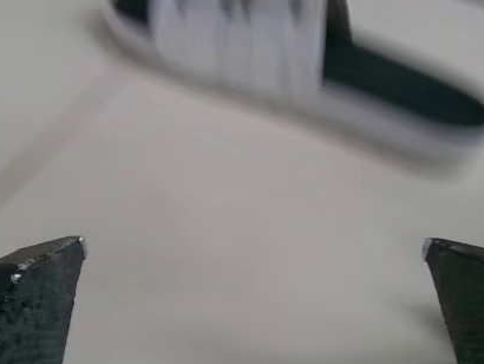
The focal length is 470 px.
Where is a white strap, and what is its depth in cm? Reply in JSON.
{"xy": [237, 13], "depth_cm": 28.3}
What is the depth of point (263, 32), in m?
0.284
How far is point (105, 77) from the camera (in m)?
0.307
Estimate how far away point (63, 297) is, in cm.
9.0
